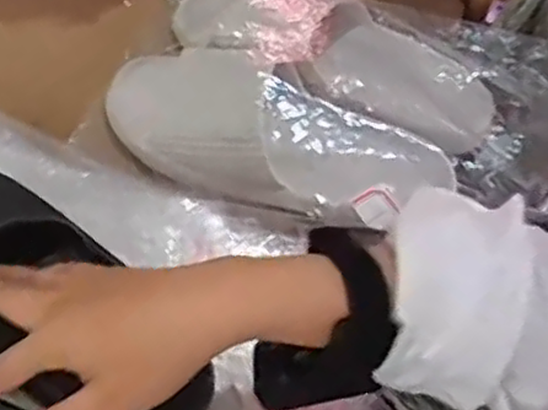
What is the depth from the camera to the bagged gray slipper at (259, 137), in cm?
56.1
